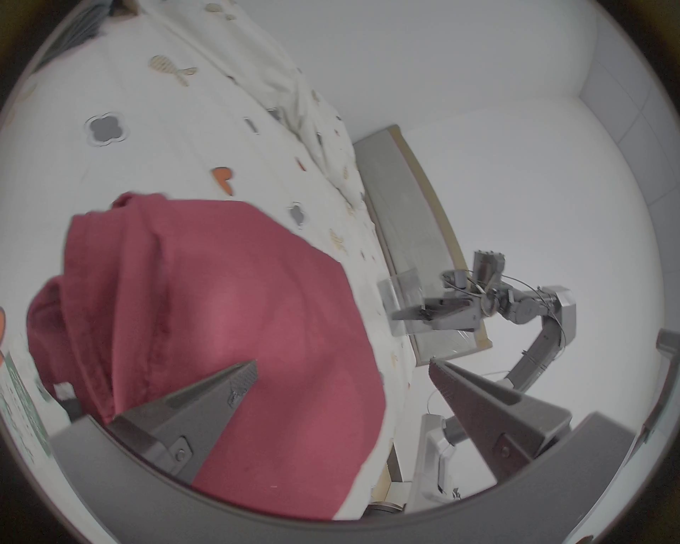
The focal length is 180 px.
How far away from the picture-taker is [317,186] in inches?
17.37

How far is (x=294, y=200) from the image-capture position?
31.7 centimetres

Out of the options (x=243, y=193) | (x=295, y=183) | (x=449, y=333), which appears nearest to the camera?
(x=243, y=193)

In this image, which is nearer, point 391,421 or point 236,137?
point 236,137

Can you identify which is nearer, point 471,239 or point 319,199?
point 319,199

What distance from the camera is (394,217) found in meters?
0.99

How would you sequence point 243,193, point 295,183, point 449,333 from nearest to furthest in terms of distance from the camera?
point 243,193 < point 295,183 < point 449,333

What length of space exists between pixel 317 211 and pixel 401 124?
1.23 meters

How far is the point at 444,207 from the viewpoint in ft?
3.33

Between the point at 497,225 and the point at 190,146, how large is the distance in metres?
1.35

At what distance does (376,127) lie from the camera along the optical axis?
1041 mm

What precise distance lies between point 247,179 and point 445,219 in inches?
41.38

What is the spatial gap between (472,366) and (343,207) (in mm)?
903

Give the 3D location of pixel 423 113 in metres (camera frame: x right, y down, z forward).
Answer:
(0.578, -1.113, 0.965)

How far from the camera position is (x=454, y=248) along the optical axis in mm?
904

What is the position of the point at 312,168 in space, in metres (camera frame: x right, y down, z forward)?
(-0.075, -0.281, 0.451)

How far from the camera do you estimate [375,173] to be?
106.0cm

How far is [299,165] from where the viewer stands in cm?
38.4

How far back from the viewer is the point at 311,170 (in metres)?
0.44

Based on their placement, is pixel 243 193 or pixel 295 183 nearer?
pixel 243 193

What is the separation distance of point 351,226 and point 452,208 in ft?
2.64

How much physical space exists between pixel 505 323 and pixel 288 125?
4.210 feet

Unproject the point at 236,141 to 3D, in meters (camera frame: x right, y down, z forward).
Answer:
(-0.153, -0.195, 0.214)
